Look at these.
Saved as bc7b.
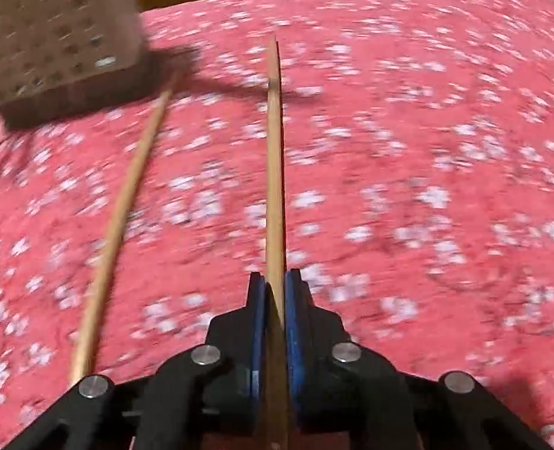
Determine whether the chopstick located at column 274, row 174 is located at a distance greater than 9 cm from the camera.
Yes
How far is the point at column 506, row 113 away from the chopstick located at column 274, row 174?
14.3 cm
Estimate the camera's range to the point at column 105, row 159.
18.4 cm
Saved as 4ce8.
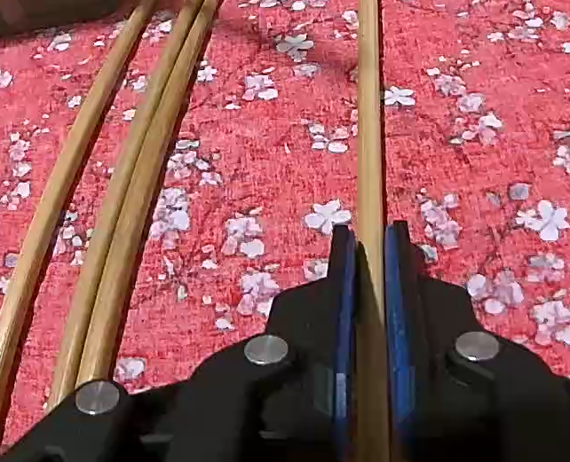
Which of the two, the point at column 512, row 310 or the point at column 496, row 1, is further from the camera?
The point at column 496, row 1
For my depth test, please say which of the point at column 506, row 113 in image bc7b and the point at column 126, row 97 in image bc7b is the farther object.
The point at column 126, row 97 in image bc7b
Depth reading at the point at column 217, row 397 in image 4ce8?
7.7 cm
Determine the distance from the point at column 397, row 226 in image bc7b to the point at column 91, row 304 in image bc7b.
12.9 cm
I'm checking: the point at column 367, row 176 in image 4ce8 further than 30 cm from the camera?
No
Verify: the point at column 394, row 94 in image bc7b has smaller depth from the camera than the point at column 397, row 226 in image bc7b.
No
